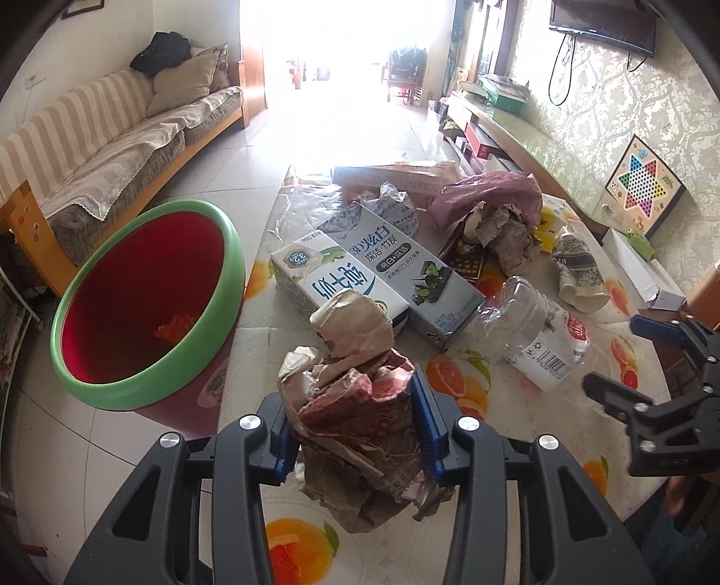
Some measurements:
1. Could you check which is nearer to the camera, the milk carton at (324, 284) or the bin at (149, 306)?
That's the milk carton.
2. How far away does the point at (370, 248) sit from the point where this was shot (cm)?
I'd say 22.1 centimetres.
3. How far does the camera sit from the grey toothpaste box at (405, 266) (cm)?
Its depth is about 20.9 centimetres.
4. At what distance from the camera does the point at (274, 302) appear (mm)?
Roughly 230 millimetres.
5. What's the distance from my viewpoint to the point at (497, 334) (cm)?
I'd estimate 19.0 centimetres.
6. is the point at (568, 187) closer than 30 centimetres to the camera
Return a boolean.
false
